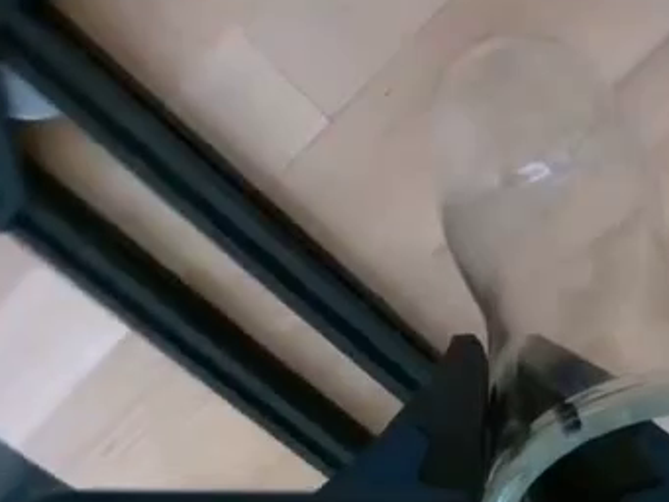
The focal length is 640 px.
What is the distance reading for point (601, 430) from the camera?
66mm

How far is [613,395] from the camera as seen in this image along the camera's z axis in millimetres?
72

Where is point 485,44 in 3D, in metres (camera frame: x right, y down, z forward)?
(0.053, -0.073, 0.218)

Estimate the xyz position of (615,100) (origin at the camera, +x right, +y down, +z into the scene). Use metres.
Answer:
(0.101, -0.055, 0.217)

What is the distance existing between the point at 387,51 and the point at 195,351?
14.2 centimetres

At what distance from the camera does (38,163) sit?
26.2 cm

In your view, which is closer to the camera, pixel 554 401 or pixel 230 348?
pixel 554 401

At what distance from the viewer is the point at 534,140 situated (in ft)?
0.744

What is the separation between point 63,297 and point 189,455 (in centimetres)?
9.6

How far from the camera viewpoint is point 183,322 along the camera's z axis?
0.872 feet

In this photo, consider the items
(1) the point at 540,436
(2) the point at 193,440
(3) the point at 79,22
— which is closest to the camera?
(1) the point at 540,436

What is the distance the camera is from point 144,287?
0.263 meters

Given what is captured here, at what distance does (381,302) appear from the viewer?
0.873ft

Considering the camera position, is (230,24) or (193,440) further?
(193,440)

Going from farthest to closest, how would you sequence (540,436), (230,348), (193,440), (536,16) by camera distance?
1. (193,440)
2. (230,348)
3. (536,16)
4. (540,436)

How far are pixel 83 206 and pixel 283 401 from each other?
0.110m

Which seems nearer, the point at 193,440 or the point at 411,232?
the point at 411,232

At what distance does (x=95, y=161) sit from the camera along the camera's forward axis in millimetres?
259

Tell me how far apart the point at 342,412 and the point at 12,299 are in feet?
0.494

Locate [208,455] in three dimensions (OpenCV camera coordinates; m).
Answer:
(-0.059, 0.099, 0.319)

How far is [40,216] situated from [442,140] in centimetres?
15.3

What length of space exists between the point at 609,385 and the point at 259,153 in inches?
7.66

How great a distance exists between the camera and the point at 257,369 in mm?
274
